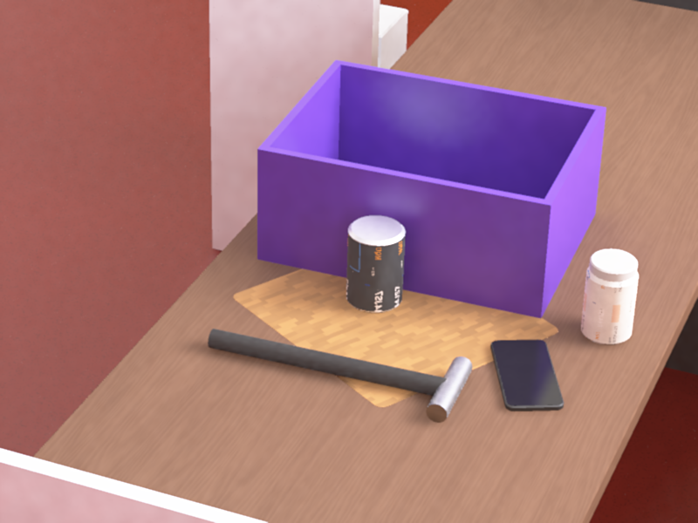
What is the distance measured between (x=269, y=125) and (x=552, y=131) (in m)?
1.280

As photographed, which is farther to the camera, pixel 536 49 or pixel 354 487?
pixel 536 49

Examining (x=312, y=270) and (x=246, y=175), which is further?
(x=246, y=175)

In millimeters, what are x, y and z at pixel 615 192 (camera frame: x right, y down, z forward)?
(390, -101, 2865)

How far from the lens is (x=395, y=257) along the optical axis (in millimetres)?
2527

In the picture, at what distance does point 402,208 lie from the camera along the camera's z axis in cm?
255.5

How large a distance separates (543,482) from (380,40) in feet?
6.206

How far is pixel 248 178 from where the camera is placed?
4031 mm

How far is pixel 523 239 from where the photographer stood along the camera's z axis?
99.00 inches

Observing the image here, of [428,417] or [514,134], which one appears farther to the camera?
[514,134]

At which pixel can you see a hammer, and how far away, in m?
(354, 369), 2.416 m

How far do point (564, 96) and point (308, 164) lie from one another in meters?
0.703

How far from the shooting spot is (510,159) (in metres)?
2.798

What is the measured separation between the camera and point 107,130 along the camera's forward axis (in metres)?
4.617

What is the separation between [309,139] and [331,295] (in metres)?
0.264

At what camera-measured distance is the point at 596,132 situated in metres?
2.683

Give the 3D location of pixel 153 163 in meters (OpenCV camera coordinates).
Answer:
(-0.446, -0.225, 4.481)

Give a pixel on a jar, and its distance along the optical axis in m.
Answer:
(610, 296), 2.469 m

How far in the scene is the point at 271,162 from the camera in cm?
259.0
